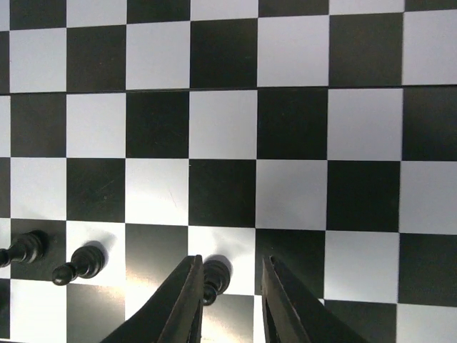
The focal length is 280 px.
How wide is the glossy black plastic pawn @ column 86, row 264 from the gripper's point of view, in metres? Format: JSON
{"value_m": 0.012}
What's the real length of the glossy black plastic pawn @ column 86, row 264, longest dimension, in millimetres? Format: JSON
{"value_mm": 23}
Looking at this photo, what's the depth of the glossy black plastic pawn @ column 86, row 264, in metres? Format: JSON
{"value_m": 0.129}
